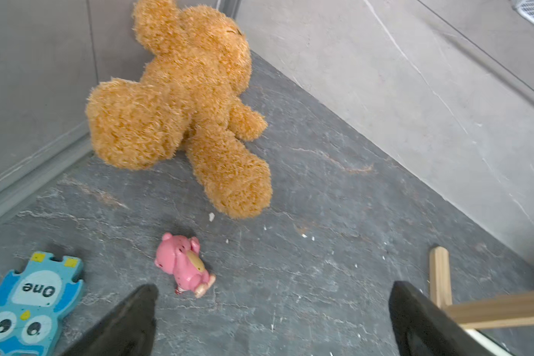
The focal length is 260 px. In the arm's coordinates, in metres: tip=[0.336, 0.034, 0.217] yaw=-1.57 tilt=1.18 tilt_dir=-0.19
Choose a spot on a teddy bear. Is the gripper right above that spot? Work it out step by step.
Teddy bear: pixel (182, 109)
Going straight down, the gripper lands at: (186, 346)
Offset right in the image ≈ -0.056 m
Offset up in the image ≈ 0.167 m
Image right, in the arm's axes = (cos(yaw), sin(yaw)) = (cos(-1.57), sin(-1.57)) = (0.001, -1.000)
Image up, in the arm's axes = (-sin(yaw), cos(yaw)) = (1.000, 0.001)
Move = offset right · image right + offset up · image up = -0.056 · (0.001, -1.000) + 0.167 · (1.000, 0.001) = (0.167, 0.056) m
Goal = tip + move = (0.336, 0.034) + (0.167, 0.056) = (0.503, 0.090) m
Length of the move = √(0.167² + 0.056²) = 0.176 m
Lined up (within 0.02 m)? 0.176 ≥ 0.02, so no
